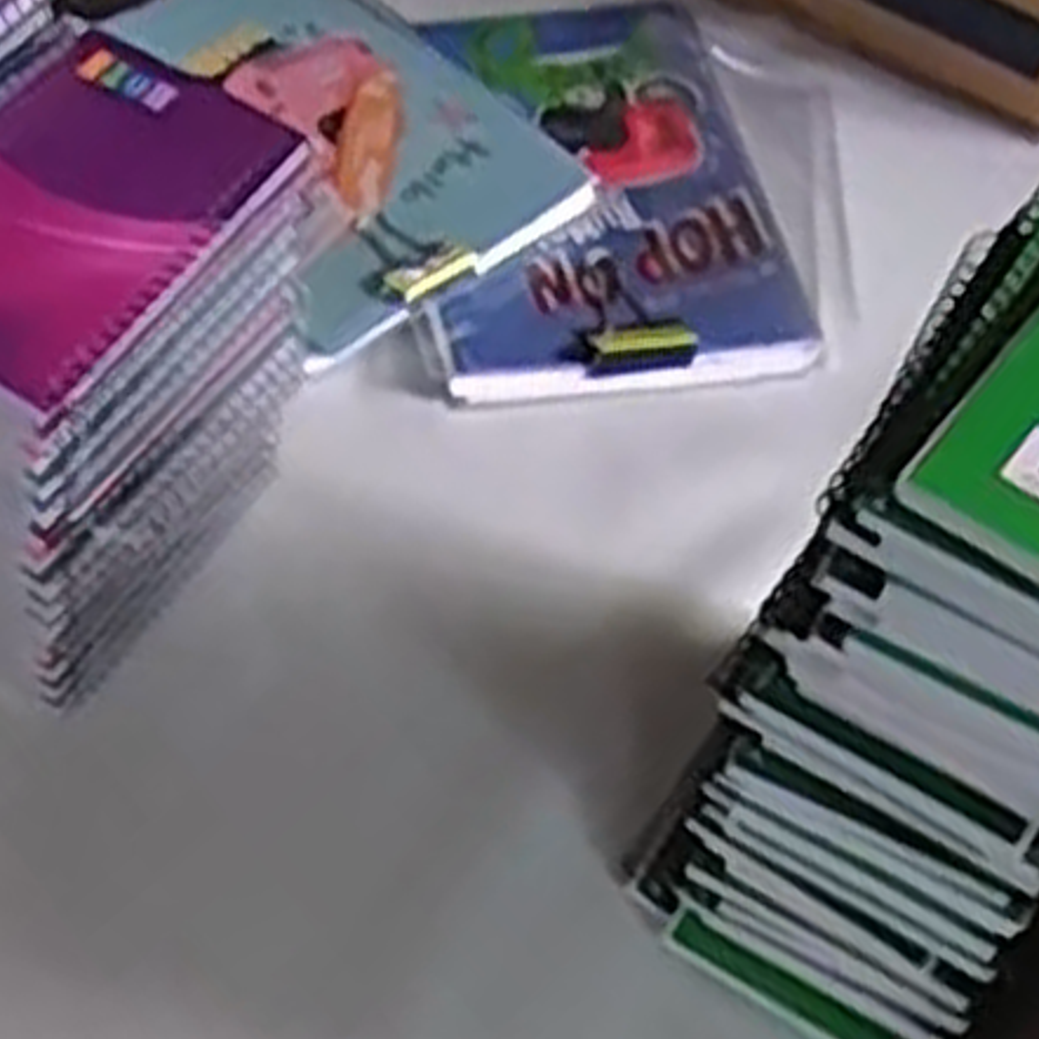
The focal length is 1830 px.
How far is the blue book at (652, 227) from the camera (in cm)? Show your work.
Edges: (419, 324), (820, 326)
Actual size ≈ 16.9 cm
Apparent size = √((820 - 419)² + (326 - 324)²) = 401 px
Distance = focal length × actual size / apparent size = 1830 × 16.9 / 401 = 77.1 cm
